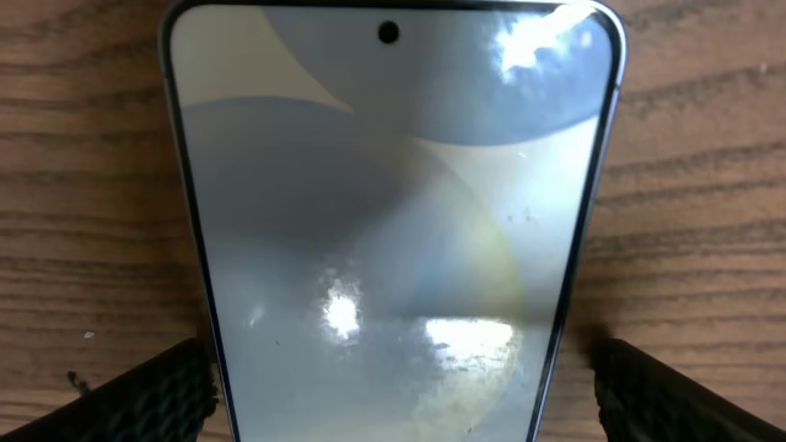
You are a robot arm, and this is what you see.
Getting the TCP in line with the phone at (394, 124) takes 0.1 cm to the right and 5.6 cm up.
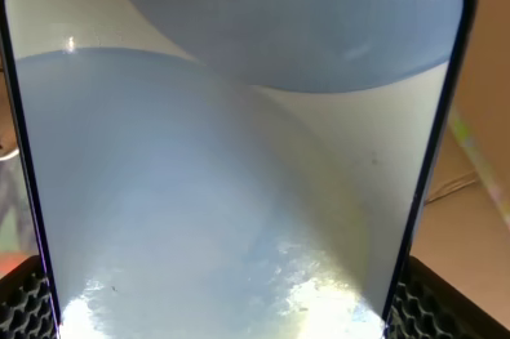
Getting the TCP in line with the phone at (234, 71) takes 0.5 cm to the right and 5.1 cm up.
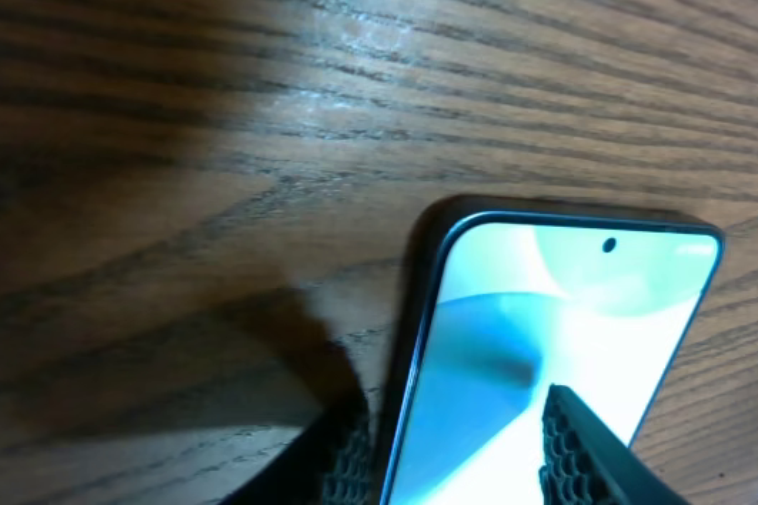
Getting the TCP in line with the phone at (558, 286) takes 2.5 cm to the right and 2.5 cm up.
